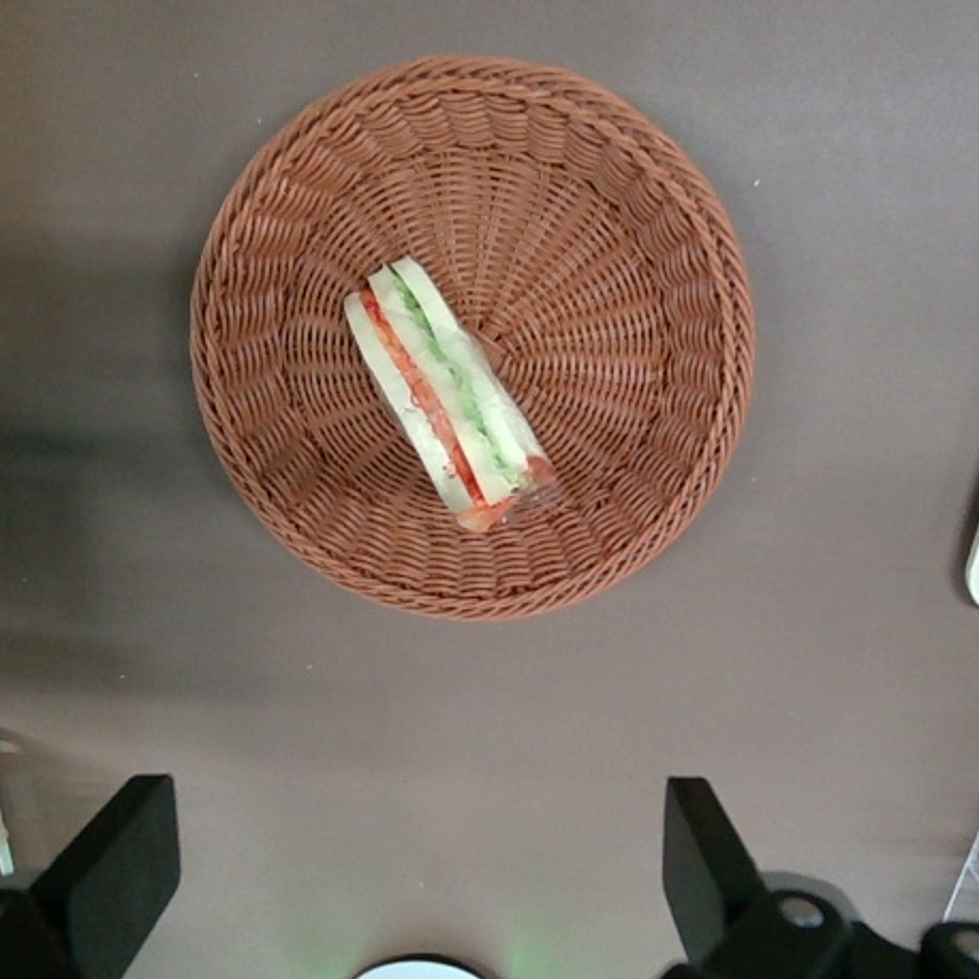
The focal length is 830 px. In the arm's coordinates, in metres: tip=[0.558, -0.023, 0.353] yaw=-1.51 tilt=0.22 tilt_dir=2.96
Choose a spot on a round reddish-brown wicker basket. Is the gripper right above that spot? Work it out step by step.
Round reddish-brown wicker basket: at (291, 236)
Going straight down, the gripper lands at: (486, 444)
Error right in the picture ≈ -0.109 m
Error up in the picture ≈ 0.090 m
Picture right, in the arm's axes = (cos(yaw), sin(yaw)) = (cos(-1.51), sin(-1.51)) = (0.061, -0.998)
Picture up, in the arm's axes = (-sin(yaw), cos(yaw)) = (0.998, 0.061)
Move = error right · picture right + error up · picture up = -0.109 · (0.061, -0.998) + 0.090 · (0.998, 0.061) = (0.083, 0.114) m
Target = tip + move = (0.558, -0.023) + (0.083, 0.114) = (0.641, 0.091) m
Distance to move = √(0.083² + 0.114²) = 0.141 m
Lined up (within 0.02 m)? 0.141 ≥ 0.02, so no
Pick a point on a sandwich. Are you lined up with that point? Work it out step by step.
Sandwich: at (445, 396)
Going straight down, the gripper lands at: (486, 444)
Error right in the picture ≈ -0.021 m
Error up in the picture ≈ 0.018 m
Picture right, in the arm's axes = (cos(yaw), sin(yaw)) = (cos(-1.51), sin(-1.51)) = (0.061, -0.998)
Picture up, in the arm's axes = (-sin(yaw), cos(yaw)) = (0.998, 0.061)
Move = error right · picture right + error up · picture up = -0.021 · (0.061, -0.998) + 0.018 · (0.998, 0.061) = (0.017, 0.022) m
Target = tip + move = (0.558, -0.023) + (0.017, 0.022) = (0.575, -0.001) m
Distance to move = √(0.017² + 0.022²) = 0.028 m
Lined up (within 0.02 m)? 0.028 ≥ 0.02, so no
